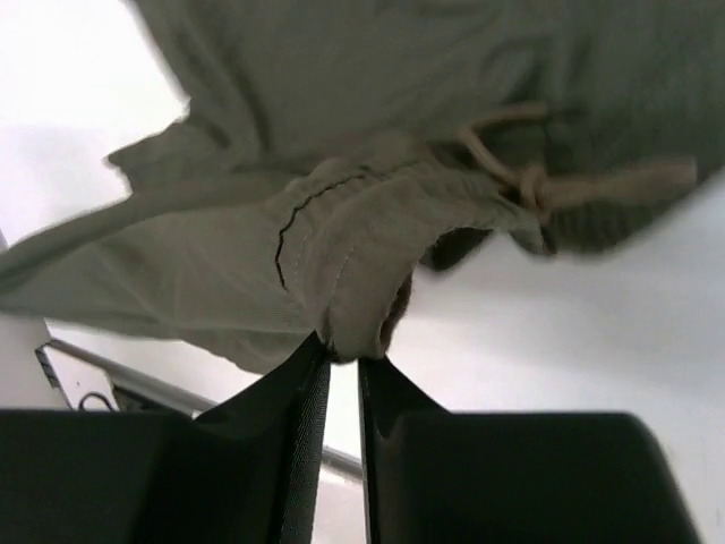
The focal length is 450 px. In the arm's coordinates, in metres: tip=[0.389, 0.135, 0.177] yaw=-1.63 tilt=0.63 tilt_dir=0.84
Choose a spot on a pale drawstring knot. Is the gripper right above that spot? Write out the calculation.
Pale drawstring knot: at (655, 180)
Going straight down, the gripper lands at: (479, 200)
Offset right in the image: about 0.085 m
Offset up in the image: about 0.027 m
Image right, in the arm's axes = (cos(yaw), sin(yaw)) = (cos(-1.63), sin(-1.63)) = (-0.059, -0.998)
Image up, in the arm's axes = (-sin(yaw), cos(yaw)) = (0.998, -0.059)
Move = offset right * image right + offset up * image up = 0.085 * (-0.059, -0.998) + 0.027 * (0.998, -0.059) = (0.022, -0.086) m
Goal = tip + move = (0.389, 0.135) + (0.022, -0.086) = (0.411, 0.049) m
Distance to move = sqrt(0.022^2 + (-0.086)^2) = 0.089 m
Lined up (within 0.02 m)? 0.089 >= 0.02, so no
